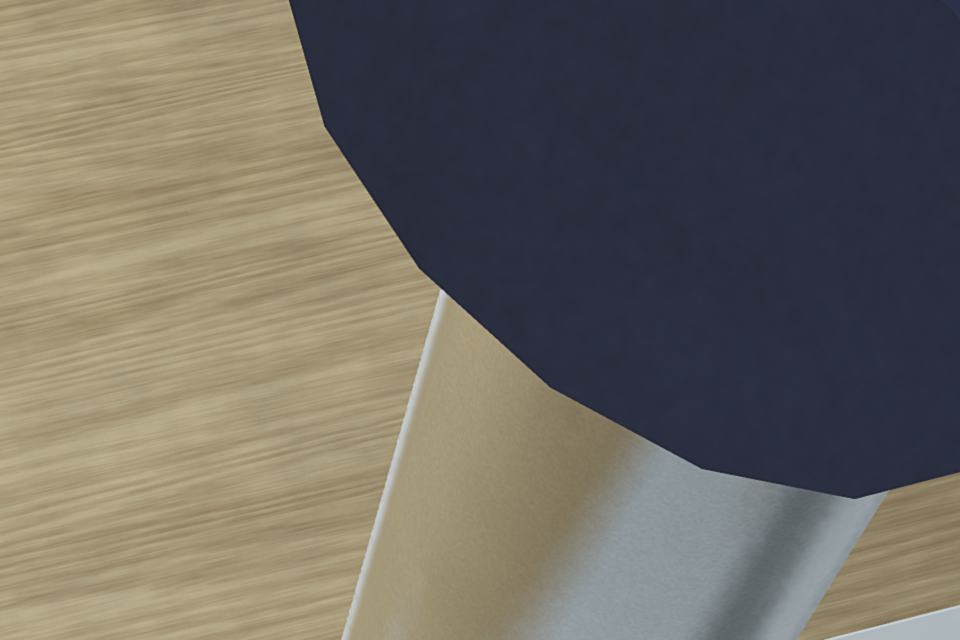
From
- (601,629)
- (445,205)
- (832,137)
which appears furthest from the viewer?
(601,629)

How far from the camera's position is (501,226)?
30.0 centimetres

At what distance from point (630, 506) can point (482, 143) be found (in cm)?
8.3

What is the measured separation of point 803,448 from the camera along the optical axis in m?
0.294

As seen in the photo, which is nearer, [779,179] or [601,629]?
[779,179]

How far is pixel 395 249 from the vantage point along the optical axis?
1.831m

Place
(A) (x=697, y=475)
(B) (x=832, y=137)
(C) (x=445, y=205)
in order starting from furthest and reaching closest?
(A) (x=697, y=475), (C) (x=445, y=205), (B) (x=832, y=137)

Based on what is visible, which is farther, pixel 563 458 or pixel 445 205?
pixel 563 458

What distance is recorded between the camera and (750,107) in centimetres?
26.1

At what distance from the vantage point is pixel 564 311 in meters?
0.304

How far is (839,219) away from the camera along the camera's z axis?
0.866 feet

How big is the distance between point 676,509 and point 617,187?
8.4 cm

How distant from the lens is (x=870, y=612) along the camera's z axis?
1.635 metres

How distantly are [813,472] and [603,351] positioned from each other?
0.029 meters

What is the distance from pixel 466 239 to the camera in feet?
1.003

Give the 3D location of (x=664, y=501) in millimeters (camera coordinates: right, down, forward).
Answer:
(25, 25, 354)

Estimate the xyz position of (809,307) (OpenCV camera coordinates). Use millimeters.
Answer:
(35, -1, 276)

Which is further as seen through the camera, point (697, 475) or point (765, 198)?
point (697, 475)

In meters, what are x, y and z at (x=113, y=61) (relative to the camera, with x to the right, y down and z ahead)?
(-0.277, -0.195, 1.952)

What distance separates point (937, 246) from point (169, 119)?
1.684 metres

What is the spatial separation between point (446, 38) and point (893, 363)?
0.060 meters

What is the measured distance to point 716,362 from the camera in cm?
29.3
